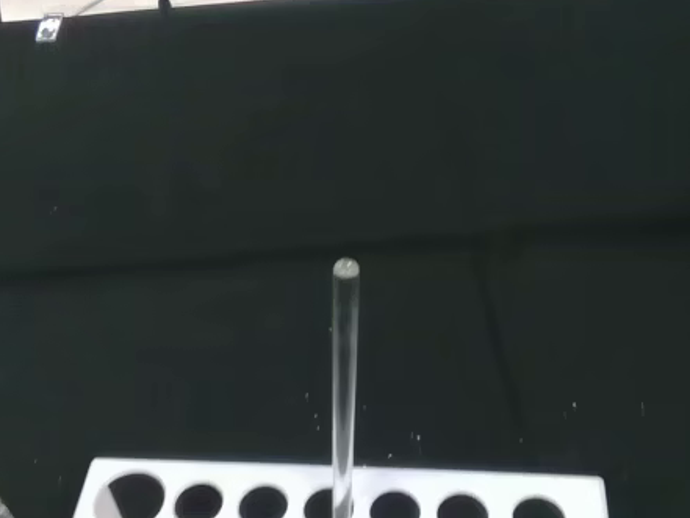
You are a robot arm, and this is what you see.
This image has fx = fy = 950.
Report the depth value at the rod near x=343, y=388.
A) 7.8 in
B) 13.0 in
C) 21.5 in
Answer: B) 13.0 in
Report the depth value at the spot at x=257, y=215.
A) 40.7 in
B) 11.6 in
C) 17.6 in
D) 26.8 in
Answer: D) 26.8 in
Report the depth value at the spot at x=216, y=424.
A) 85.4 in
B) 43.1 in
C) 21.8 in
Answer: C) 21.8 in
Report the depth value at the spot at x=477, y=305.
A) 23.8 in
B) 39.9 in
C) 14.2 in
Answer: A) 23.8 in
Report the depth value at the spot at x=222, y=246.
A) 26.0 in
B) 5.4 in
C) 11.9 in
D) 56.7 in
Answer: A) 26.0 in
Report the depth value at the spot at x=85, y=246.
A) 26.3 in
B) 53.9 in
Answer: A) 26.3 in
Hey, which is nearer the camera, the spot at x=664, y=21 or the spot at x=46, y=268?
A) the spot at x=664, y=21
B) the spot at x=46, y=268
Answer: B) the spot at x=46, y=268
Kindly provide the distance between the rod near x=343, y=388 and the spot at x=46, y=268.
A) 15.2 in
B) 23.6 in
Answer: A) 15.2 in
